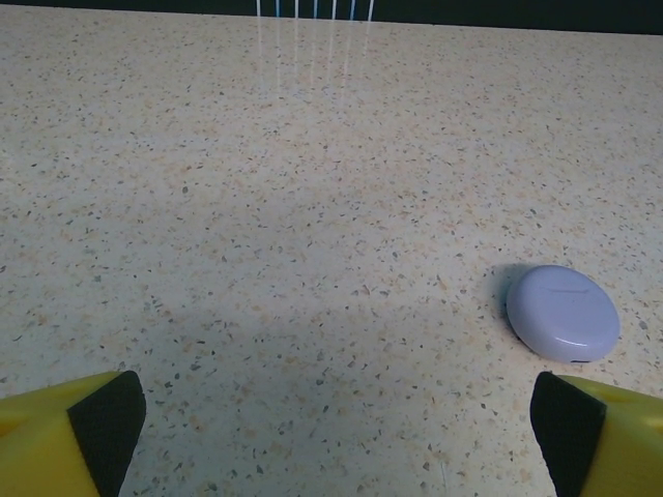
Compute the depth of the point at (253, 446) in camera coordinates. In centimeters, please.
It's about 15.4 cm away.
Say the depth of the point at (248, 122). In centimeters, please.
Roughly 28.3 cm from the viewpoint.
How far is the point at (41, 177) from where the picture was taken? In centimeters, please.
I'd estimate 23.5 cm.
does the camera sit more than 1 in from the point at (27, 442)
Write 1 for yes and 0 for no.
1
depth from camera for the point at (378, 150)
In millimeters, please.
I'd say 276 mm.
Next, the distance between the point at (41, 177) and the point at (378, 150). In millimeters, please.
About 208 mm apart.
